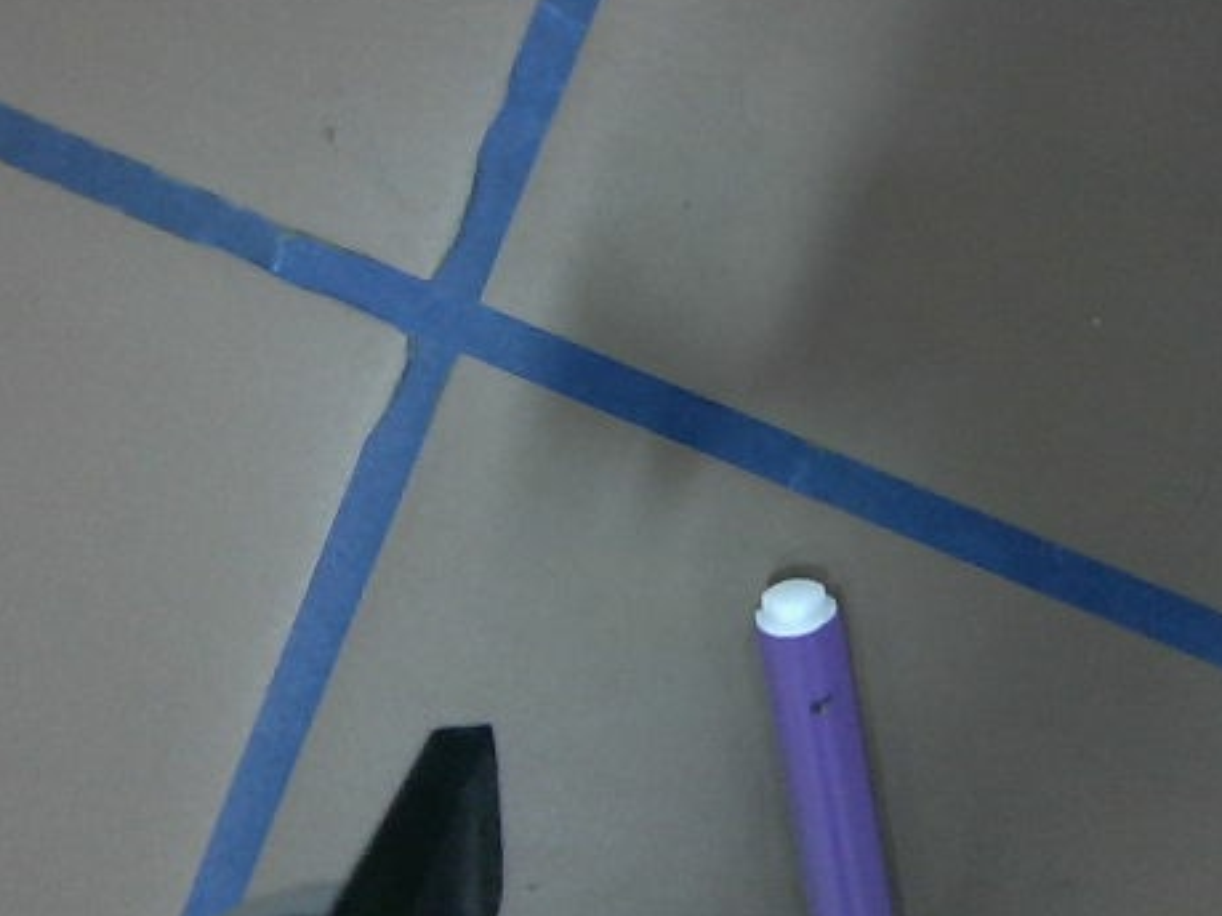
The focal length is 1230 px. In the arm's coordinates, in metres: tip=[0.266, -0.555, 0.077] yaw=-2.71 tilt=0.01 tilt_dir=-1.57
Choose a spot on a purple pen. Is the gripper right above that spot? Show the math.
Purple pen: at (802, 635)
Where the gripper would land: (839, 575)
Error right in the picture ~ -0.007 m
Error up in the picture ~ -0.007 m
Picture right, in the arm's axes = (cos(yaw), sin(yaw)) = (cos(-2.71), sin(-2.71)) = (-0.908, -0.418)
Picture up, in the arm's axes = (-sin(yaw), cos(yaw)) = (0.418, -0.908)
Move = error right * picture right + error up * picture up = -0.007 * (-0.908, -0.418) + (-0.007) * (0.418, -0.908) = (0.003, 0.009) m
Goal = tip + move = (0.266, -0.555) + (0.003, 0.009) = (0.269, -0.546) m
Length of the move = sqrt(0.003**2 + 0.009**2) = 0.009 m
Lined up (within 0.02 m)? 0.009 < 0.02, so yes
